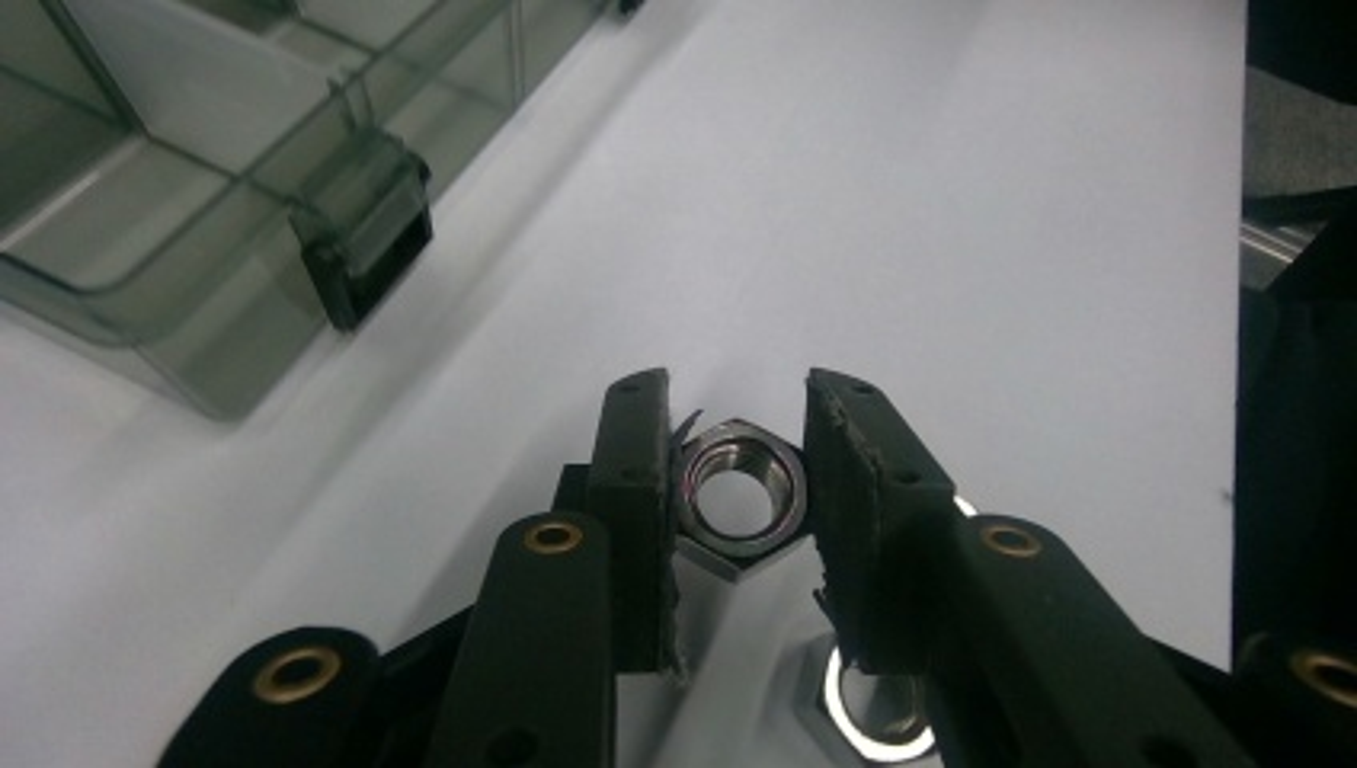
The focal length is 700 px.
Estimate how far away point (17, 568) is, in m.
0.109
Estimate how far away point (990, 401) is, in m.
0.152
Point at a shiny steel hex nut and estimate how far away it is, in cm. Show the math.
Position in the image: (766, 545)
Endpoints: (740, 420), (740, 577)
Size in the image = 577 - 420 = 157 px
Physical size ≈ 2.1 cm
Distance from the camera = focal length × physical size / size in the image = 700 × 2.1 / 157 = 9.4 cm
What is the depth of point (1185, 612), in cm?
13.6
